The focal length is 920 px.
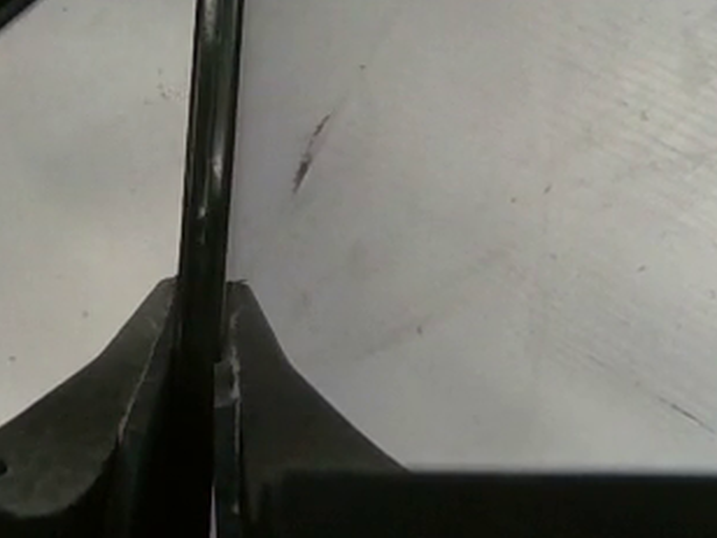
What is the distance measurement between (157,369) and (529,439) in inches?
7.74

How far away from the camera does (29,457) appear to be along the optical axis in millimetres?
78

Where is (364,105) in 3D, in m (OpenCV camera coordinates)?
(0.001, -0.053, 0.297)

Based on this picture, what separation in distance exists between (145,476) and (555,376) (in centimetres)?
21.7

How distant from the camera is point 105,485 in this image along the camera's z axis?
0.07 metres

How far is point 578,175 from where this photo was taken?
0.910 ft

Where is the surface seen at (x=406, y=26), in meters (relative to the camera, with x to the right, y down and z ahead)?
(0.015, -0.078, 0.292)

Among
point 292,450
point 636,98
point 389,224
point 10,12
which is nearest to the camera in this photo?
point 292,450

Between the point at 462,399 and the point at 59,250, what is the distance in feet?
0.52

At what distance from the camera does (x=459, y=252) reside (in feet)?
0.95

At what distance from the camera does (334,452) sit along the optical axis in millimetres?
83

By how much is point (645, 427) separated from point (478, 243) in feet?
0.23

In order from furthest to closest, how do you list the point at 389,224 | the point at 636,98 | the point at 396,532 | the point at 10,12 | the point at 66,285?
the point at 66,285
the point at 389,224
the point at 636,98
the point at 10,12
the point at 396,532

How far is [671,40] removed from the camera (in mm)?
269

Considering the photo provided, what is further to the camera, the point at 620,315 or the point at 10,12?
the point at 620,315

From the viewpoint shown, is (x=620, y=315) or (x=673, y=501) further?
(x=620, y=315)

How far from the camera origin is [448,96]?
28.8 centimetres

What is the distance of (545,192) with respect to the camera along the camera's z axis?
0.920 ft

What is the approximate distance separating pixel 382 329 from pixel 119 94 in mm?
129

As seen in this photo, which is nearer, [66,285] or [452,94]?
[452,94]

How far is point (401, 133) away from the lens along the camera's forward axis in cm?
29.3

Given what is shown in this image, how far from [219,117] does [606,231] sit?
0.19 meters

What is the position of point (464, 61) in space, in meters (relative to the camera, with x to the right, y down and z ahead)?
(0.032, -0.065, 0.287)
